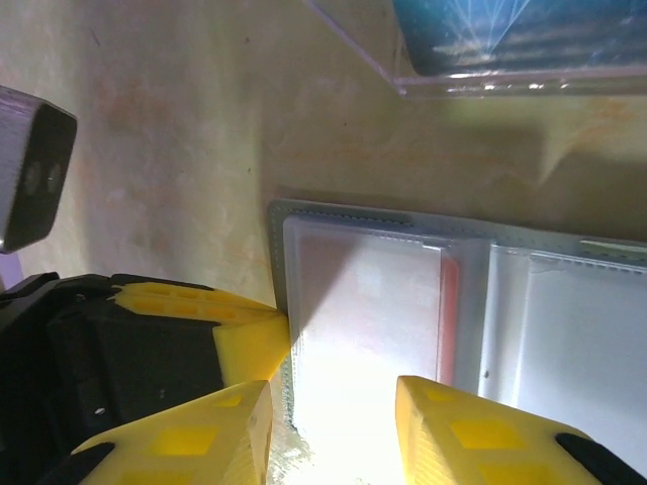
Input: How far apart are the blue card @ [505, 30] and the red credit card @ [449, 313] in real space, point to point?
A) 68 millimetres B) 101 millimetres
Output: A)
Input: what is distance between the spot at [299, 318] and the frosted sleeve @ [364, 313]
A) 30 millimetres B) 54 millimetres
Output: A)
Input: How far from the camera would you say the blue card @ [505, 30] is?
A) 25 millimetres B) 44 millimetres C) 76 millimetres D) 14 millimetres
Output: C)
Input: Distance of the frosted sleeve @ [364, 313] from camera < 57 millimetres?
A) Yes B) No
Output: B)
Input: What is the distance between the spot at [91, 32] and the spot at [316, 290], measured point to point?
A) 198 millimetres B) 94 millimetres
Output: A)
Input: How long would a straight line from the spot at [102, 381] to the spot at [397, 170] be?
A) 188 millimetres B) 36 millimetres C) 63 millimetres D) 109 millimetres
Output: D)
Input: Determine the distance from the spot at [566, 62] to the spot at [364, 470].
A) 142 millimetres B) 73 millimetres C) 276 millimetres D) 38 millimetres
Output: A)
